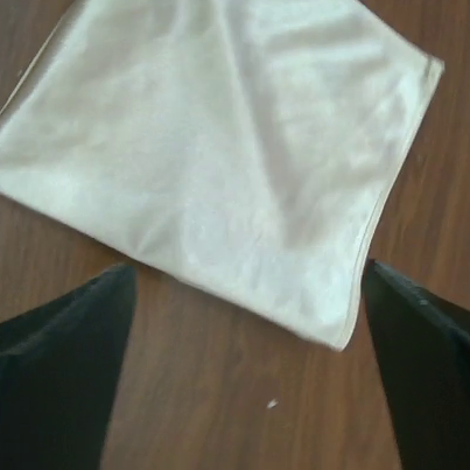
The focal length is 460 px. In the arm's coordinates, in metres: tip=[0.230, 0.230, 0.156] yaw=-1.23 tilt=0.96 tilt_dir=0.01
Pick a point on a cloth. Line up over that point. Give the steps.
Cloth: pixel (216, 116)
Spot straight below the gripper: (151, 248)
Gap right in the picture ~ 0.043 m
Gap up in the picture ~ 0.085 m
Picture right, in the arm's axes = (cos(yaw), sin(yaw)) = (cos(-1.23), sin(-1.23)) = (0.334, -0.942)
Picture up, in the arm's axes = (-sin(yaw), cos(yaw)) = (0.942, 0.334)
Move = gap right * picture right + gap up * picture up = 0.043 * (0.334, -0.942) + 0.085 * (0.942, 0.334) = (0.094, -0.012) m
New position = tip + move = (0.230, 0.230) + (0.094, -0.012) = (0.324, 0.218) m
Distance to move = sqrt(0.094**2 + (-0.012)**2) = 0.095 m
Lined up to begin with (within 0.02 m)? 0.095 >= 0.02, so no
